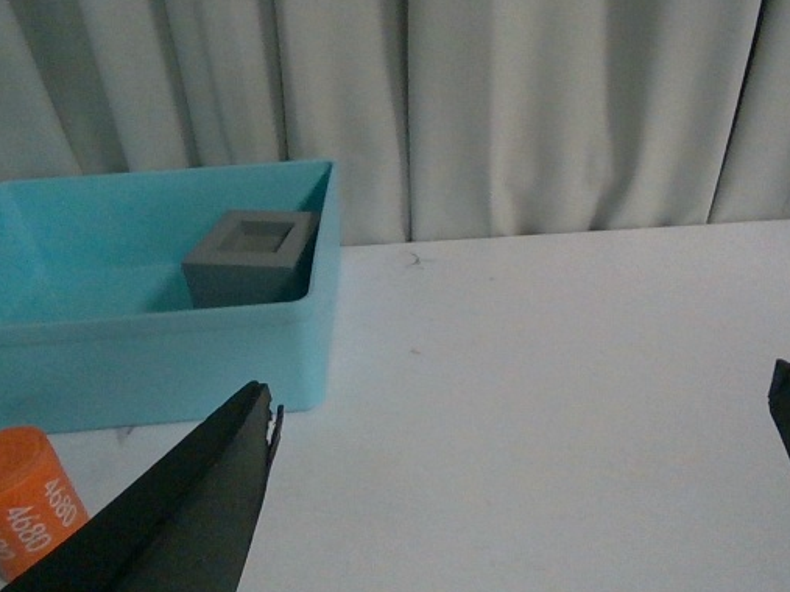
How far do the fingertips need to slide left or right to match up with the square-recess cube at pixel (x=253, y=259)? Round it. Reply in plain English.
=> About 0.16 m left, I think.
The gripper needs to line up with the orange cylinder at pixel (x=14, y=496); what side-to-side move does that take? Round it. Reply in plain English.
=> From here, 0.23 m left.
Measured only along the gripper's pointing direction, how far away from the fingertips is the square-recess cube at pixel (x=253, y=259)? Round it. Reply in plain English.
=> About 0.33 m along the axis.
